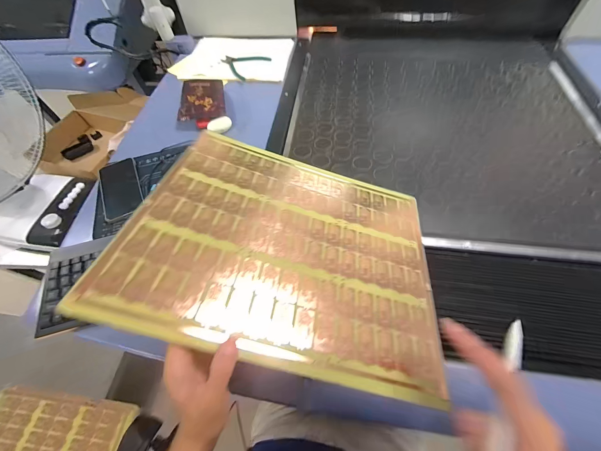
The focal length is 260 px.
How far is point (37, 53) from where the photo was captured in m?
1.046

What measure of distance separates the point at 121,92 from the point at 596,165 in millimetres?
1657

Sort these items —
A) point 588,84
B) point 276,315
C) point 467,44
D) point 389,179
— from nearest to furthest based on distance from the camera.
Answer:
point 276,315 → point 389,179 → point 588,84 → point 467,44

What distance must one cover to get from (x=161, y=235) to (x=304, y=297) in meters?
0.190

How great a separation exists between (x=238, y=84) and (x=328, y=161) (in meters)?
0.388

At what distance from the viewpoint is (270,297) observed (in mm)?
309

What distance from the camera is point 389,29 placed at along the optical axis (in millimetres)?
811

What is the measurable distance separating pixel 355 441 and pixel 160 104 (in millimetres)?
884

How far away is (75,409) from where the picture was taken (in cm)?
58.2

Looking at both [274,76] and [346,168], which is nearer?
[346,168]

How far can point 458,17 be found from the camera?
2.501 feet

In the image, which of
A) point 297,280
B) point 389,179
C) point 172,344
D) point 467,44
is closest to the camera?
point 172,344

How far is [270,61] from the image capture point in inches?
30.25

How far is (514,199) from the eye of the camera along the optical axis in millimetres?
498

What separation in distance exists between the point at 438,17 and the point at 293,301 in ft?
3.084

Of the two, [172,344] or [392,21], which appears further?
[392,21]

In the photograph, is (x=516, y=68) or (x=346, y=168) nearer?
(x=346, y=168)

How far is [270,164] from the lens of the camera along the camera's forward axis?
1.504ft

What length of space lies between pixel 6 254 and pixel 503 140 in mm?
1419

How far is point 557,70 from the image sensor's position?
0.688m

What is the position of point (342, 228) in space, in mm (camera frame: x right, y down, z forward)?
(68, 5, 412)

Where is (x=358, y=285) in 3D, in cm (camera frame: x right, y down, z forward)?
(8.0, 8.2, 35.5)

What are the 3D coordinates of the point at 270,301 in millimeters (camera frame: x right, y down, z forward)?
(-35, 90, 305)
